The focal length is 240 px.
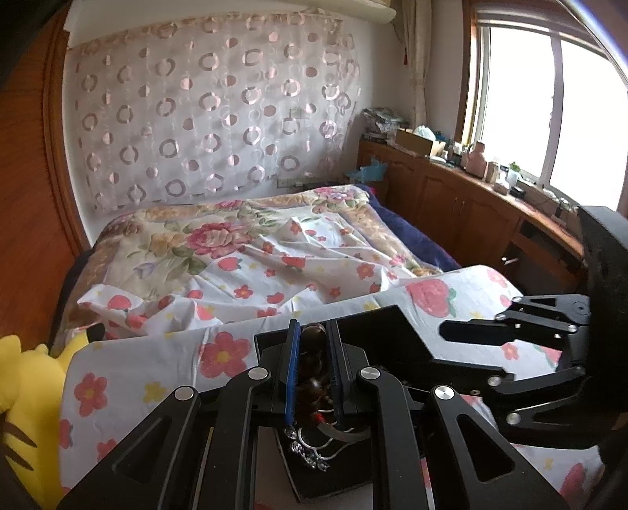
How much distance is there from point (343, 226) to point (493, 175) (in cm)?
109.0

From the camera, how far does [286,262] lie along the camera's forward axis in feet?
2.447

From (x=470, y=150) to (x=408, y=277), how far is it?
123.8 cm

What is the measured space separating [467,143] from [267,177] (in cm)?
164.0

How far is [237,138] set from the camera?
1.535 metres

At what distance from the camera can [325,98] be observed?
61.64 inches

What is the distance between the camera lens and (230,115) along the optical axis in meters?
1.407

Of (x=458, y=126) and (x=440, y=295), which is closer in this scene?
(x=440, y=295)

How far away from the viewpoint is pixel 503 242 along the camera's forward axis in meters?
1.001

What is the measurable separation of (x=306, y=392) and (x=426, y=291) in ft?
0.813

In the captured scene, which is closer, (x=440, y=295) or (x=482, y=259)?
(x=440, y=295)

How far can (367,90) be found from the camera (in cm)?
163.4

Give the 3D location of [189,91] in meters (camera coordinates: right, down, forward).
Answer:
(-0.851, -1.204, 1.163)

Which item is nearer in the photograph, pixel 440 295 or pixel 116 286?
pixel 440 295

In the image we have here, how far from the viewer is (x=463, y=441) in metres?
0.043

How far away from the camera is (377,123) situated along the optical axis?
1.703 m

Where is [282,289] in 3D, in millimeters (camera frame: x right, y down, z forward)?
(-89, 62, 677)

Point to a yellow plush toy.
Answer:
(28, 392)
